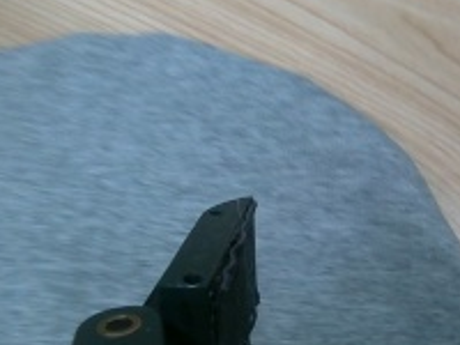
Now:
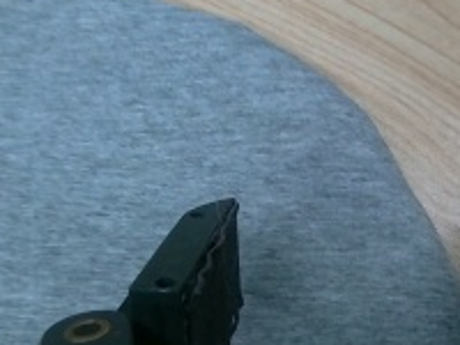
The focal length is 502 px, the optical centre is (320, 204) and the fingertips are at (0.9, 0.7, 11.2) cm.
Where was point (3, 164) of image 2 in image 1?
[99, 188]
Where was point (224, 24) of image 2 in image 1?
[290, 76]
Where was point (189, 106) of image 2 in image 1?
[259, 144]
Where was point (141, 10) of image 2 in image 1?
[219, 62]
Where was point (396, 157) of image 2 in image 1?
[434, 193]
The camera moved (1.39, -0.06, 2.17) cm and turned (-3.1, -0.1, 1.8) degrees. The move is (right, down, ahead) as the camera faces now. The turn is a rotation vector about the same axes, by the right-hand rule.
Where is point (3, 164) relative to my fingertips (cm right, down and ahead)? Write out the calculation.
Same point in image 1: (99, 188)
Lens distortion: small
Without the rotation = (99, 188) rotated by (3.1, 0.1, -1.8) degrees = (99, 168)
Disparity in x = 99 - 3 = 96 px
Pixels from centre = 99 - 320 = -221 px
Depth = (focal length * move right - pixels from centre * move ahead) / disparity = (502 * 1.39 - (-221) * 2.17) / 96 = (697.78 - (-479.57)) / 96 = 1177.35 / 96 = 12.3 cm
Right of the camera = (x - centre x) * depth / focal length = (3 - 320) * 12.3 / 502 = -7.8 cm
Down from the camera = (y - centre y) * depth / focal length = (164 - 204) * 12.3 / 502 = -1.0 cm
Offset = (right, down, depth) - fingertips = (-7.8, -1.0, 12.3) - (0.9, 0.7, 11.2) = (-8.7, -1.7, 1.1) cm
Is that point where the fingertips would close? no
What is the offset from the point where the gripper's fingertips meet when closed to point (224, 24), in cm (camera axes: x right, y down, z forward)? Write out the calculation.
Same point in image 1: (290, 76)
Lens distortion: small
Without the rotation = (290, 76) rotated by (3.1, 0.1, -1.8) degrees = (286, 48)
Disparity in x = 286 - 224 = 62 px
Pixels from centre = 286 - 320 = -34 px
Depth = (focal length * move right - pixels from centre * move ahead) / disparity = (502 * 1.39 - (-34) * 2.17) / 62 = (697.78 - (-73.78)) / 62 = 771.56 / 62 = 12.4 cm
Right of the camera = (x - centre x) * depth / focal length = (224 - 320) * 12.4 / 502 = -2.4 cm
Down from the camera = (y - centre y) * depth / focal length = (24 - 204) * 12.4 / 502 = -4.4 cm
Offset = (right, down, depth) - fingertips = (-2.4, -4.4, 12.4) - (0.9, 0.7, 11.2) = (-3.3, -5.1, 1.2) cm
Is that point where the fingertips would close? no
